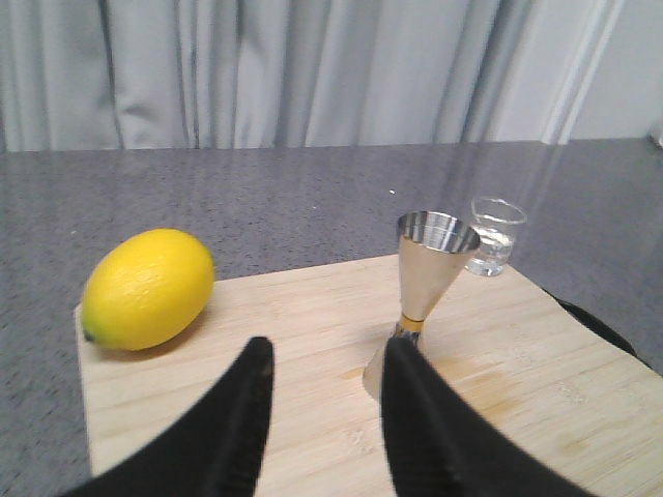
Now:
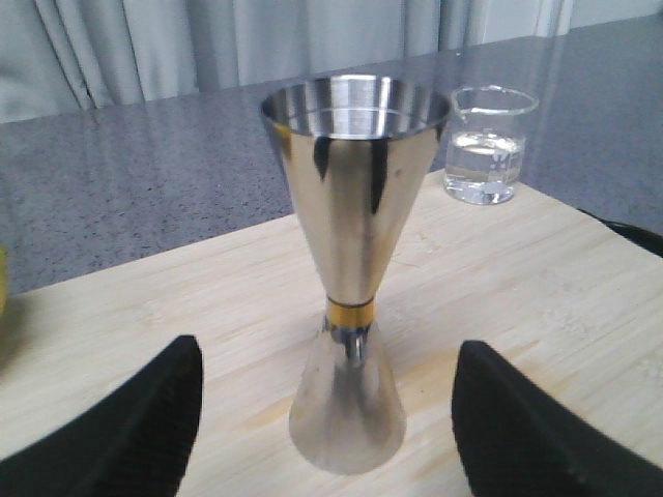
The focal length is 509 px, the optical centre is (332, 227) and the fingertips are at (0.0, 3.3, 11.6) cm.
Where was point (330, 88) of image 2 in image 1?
[427, 216]
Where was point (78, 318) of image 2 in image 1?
[234, 305]
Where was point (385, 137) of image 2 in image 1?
[452, 251]
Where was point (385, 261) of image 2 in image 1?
[435, 302]
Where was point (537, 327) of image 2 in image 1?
[503, 355]
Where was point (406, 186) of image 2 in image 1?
[455, 272]
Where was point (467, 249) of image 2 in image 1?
[468, 302]
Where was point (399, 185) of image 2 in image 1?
[452, 271]
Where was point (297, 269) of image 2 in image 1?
[362, 297]
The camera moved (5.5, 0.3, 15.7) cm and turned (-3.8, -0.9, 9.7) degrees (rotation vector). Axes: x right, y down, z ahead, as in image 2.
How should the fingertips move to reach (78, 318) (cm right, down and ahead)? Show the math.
Match in image 1: (234, 305)
Lens distortion: small
Corrected for the turn = (234, 305) rotated by (3.8, 0.9, -9.7) degrees = (255, 285)
Parallax in x = 255 - 78 = 177 px
Pixels from centre = 255 - 332 = -77 px
Depth = (focal length * move right - pixels from centre * move ahead) / parallax = (509 * 5.5 - (-77) * 15.7) / 177 = (2799.5 - (-1208.9)) / 177 = 4008.4 / 177 = 22.6 cm
Right of the camera = (x - centre x) * depth / focal length = (78 - 332) * 22.6 / 509 = -11.3 cm
Down from the camera = (y - centre y) * depth / focal length = (318 - 227) * 22.6 / 509 = 4.0 cm
From the fingertips = (right, down, depth) - fingertips = (-11.3, 4.0, 22.6) - (0.0, 3.3, 11.6) = (-11.3, 0.7, 11.0) cm
Is that point where the fingertips would close? no
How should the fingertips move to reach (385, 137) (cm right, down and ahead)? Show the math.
Match in image 1: (452, 251)
Lens distortion: small
Corrected for the turn = (452, 251) rotated by (3.8, 0.9, -9.7) degrees = (460, 196)
Parallax in x = 460 - 385 = 75 px
Pixels from centre = 460 - 332 = 128 px
Depth = (focal length * move right - pixels from centre * move ahead) / parallax = (509 * 5.5 - 128 * 15.7) / 75 = (2799.5 - 2009.6) / 75 = 789.9 / 75 = 10.5 cm
Right of the camera = (x - centre x) * depth / focal length = (385 - 332) * 10.5 / 509 = 1.1 cm
Down from the camera = (y - centre y) * depth / focal length = (137 - 227) * 10.5 / 509 = -1.9 cm
From the fingertips = (right, down, depth) - fingertips = (1.1, -1.9, 10.5) - (0.0, 3.3, 11.6) = (1.1, -5.2, -1.1) cm
Is that point where the fingertips would close? no
